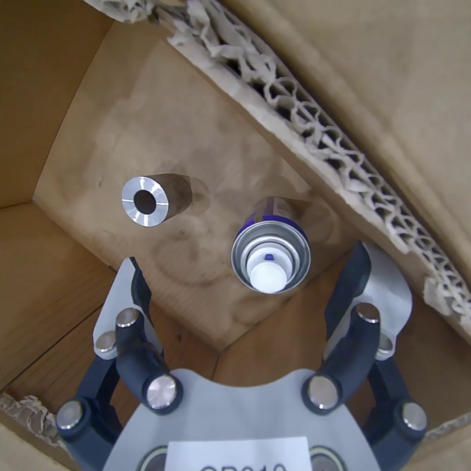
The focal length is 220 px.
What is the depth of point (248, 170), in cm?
19.4
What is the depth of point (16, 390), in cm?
14.0
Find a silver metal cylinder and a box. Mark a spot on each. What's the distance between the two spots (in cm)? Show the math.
Silver metal cylinder: pixel (153, 198), depth ≈ 17.3 cm
Box: pixel (87, 102), depth ≈ 19.1 cm
Difference across the image ≈ 11.8 cm
Depth difference = 19.1 - 17.3 = 1.8 cm
Total distance = sqrt(difference across the image^2 + depth difference^2) = sqrt(11.8^2 + 1.8^2) = 11.9 cm
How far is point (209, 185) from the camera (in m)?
0.203
